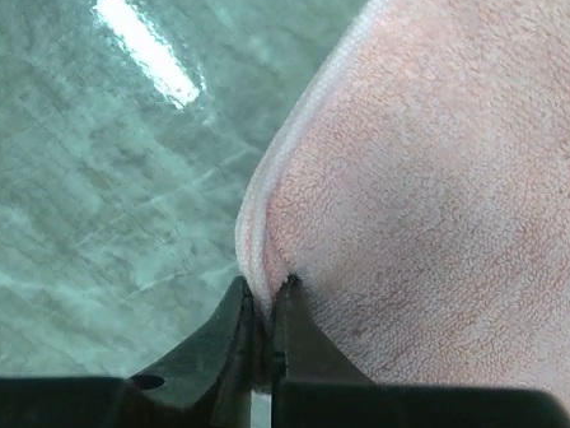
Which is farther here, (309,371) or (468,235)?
(468,235)

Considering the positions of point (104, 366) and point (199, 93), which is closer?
point (199, 93)

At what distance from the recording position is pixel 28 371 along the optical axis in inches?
6.90

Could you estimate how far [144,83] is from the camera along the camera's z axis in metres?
0.14

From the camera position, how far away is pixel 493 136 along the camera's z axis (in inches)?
5.20

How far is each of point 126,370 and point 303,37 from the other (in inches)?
4.86

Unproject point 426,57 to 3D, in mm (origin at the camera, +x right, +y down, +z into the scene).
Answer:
(36, -39, 127)

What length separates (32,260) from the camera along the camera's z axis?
0.524ft

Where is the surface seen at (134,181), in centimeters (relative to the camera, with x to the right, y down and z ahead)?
(-4.4, -1.0, 14.8)

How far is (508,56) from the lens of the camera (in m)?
0.13

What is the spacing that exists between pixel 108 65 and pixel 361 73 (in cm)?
6.8

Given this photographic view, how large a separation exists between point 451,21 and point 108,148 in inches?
3.88

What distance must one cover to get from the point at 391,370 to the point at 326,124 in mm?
79

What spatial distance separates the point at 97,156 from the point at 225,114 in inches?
1.59

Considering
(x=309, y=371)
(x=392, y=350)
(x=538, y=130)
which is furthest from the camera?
(x=392, y=350)

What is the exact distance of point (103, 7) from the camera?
0.433 feet

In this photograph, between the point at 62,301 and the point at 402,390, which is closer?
the point at 402,390

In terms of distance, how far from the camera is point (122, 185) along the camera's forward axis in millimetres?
149

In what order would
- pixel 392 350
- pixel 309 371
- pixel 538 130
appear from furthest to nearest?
pixel 392 350 > pixel 538 130 > pixel 309 371

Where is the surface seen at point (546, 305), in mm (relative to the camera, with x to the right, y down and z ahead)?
(77, 27, 146)

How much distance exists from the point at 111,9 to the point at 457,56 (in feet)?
0.30

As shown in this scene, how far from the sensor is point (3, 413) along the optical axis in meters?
0.03

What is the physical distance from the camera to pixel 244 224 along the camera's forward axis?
0.14 m
